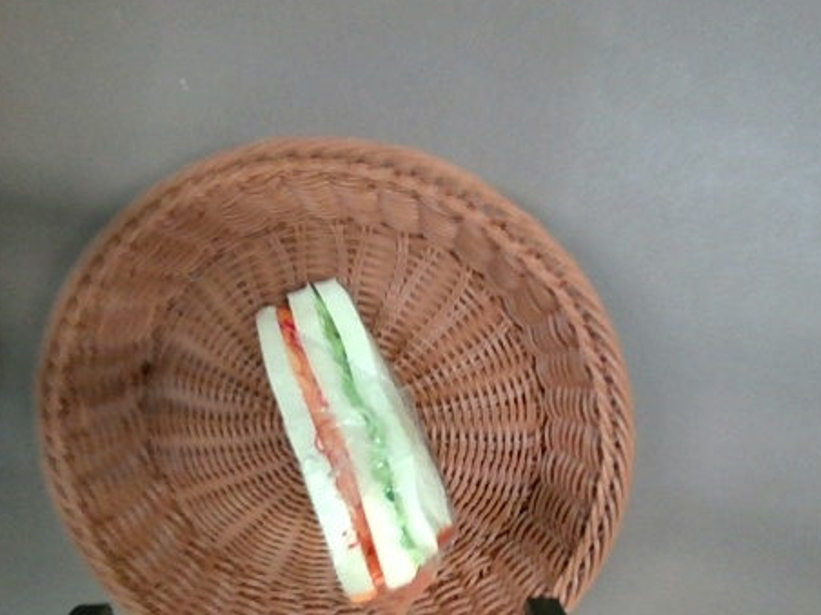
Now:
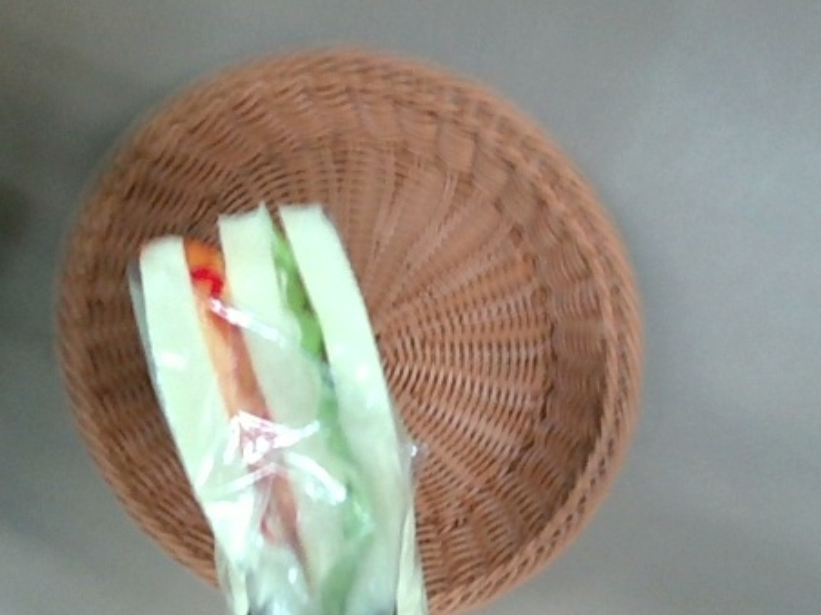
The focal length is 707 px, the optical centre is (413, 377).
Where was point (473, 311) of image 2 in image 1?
[452, 363]
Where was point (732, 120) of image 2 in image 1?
[664, 124]
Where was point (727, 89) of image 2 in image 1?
[652, 96]
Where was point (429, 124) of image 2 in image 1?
[369, 194]
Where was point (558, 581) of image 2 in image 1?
[596, 609]
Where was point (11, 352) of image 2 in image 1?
[6, 495]
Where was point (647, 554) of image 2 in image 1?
[679, 563]
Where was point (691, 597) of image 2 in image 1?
[733, 597]
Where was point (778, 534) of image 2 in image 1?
[805, 516]
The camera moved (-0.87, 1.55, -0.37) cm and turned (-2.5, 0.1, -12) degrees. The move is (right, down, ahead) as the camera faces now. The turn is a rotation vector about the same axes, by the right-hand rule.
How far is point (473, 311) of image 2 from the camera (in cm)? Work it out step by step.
Match in image 1: (452, 363)
Lens distortion: small
Without the rotation = (452, 363) rotated by (2.5, -0.1, 12) degrees = (456, 341)
Parallax in y = 341 − 311 = 30 px
Pixels from centre = 341 − 377 = -36 px
Depth = (focal length × move down − pixels from centre × move ahead) / parallax = (707 × 1.55 − (-36) × (-0.37)) / 30 = (1095.85 − 13.32) / 30 = 1082.53 / 30 = 36.1 cm
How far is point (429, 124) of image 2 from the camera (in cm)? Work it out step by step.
Match in image 1: (369, 194)
Lens distortion: small
Without the rotation = (369, 194) rotated by (2.5, -0.1, 12) degrees = (410, 156)
Parallax in y = 156 − 124 = 32 px
Pixels from centre = 156 − 377 = -221 px
Depth = (focal length × move down − pixels from centre × move ahead) / parallax = (707 × 1.55 − (-221) × (-0.37)) / 32 = (1095.85 − 81.77) / 32 = 1014.08 / 32 = 31.7 cm
